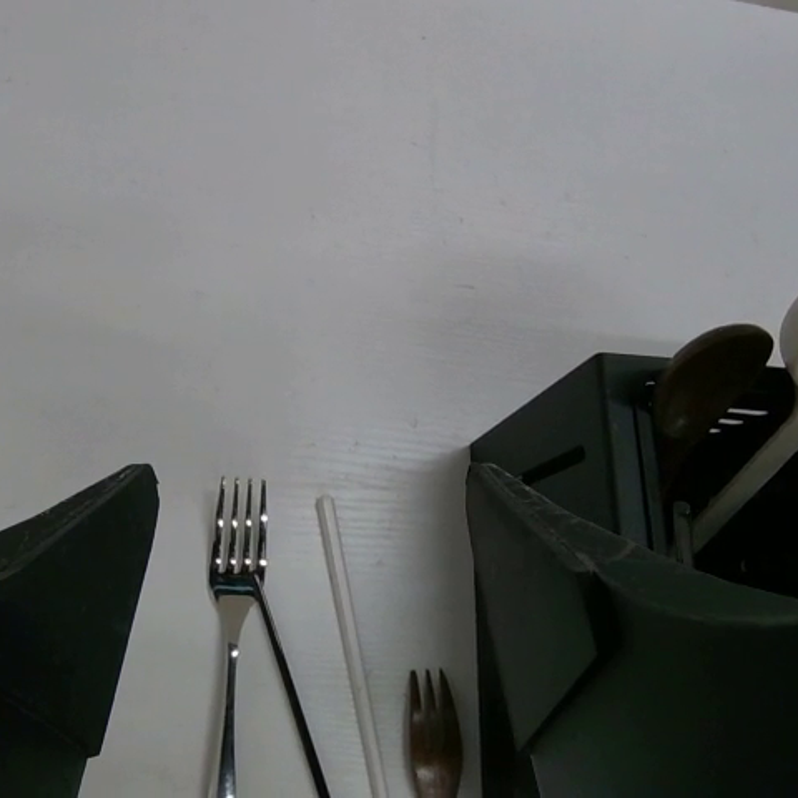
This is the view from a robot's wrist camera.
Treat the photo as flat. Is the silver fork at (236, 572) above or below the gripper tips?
below
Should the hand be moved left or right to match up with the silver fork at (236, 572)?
left
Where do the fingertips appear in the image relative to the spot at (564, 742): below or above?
above
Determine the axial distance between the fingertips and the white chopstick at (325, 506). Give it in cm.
8.1
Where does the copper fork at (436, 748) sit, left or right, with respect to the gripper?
right
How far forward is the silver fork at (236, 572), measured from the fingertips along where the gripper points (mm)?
50
